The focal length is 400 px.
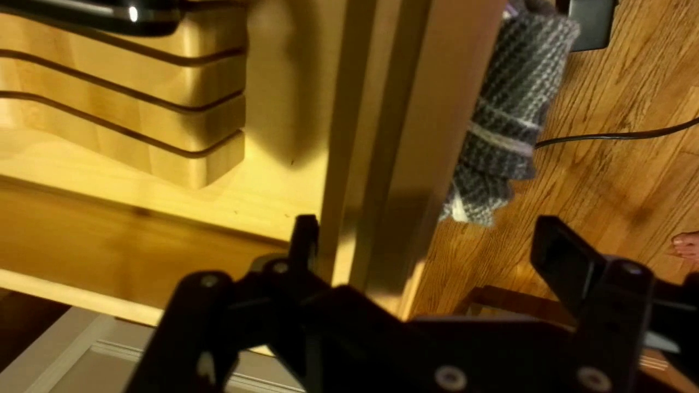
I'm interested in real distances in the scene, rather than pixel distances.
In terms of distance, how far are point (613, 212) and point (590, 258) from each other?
1079 millimetres

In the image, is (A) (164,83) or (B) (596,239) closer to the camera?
(A) (164,83)

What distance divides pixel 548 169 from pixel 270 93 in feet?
3.191

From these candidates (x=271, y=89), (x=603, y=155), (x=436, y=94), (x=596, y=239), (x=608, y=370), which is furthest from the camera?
(x=596, y=239)

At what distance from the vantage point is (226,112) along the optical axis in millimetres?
184

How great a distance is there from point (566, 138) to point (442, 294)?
0.577 m

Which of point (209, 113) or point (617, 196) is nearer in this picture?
point (209, 113)

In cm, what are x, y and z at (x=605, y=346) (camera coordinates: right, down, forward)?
(4.9, 2.9, 7.7)

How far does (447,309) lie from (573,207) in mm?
485

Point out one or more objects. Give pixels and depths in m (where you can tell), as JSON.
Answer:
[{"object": "block", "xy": [110, 101]}, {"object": "towel", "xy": [508, 109]}, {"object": "floor", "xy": [611, 186], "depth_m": 0.996}]

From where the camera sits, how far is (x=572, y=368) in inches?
2.81

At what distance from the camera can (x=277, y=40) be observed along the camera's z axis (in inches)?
6.97

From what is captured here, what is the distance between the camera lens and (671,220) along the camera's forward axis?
100.8 centimetres

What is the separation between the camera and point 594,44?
78.2cm

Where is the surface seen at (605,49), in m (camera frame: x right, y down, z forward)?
(0.541, -0.315, 0.855)

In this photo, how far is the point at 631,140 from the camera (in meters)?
0.935

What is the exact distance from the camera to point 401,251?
0.449ft

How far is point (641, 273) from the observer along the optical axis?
11.3cm
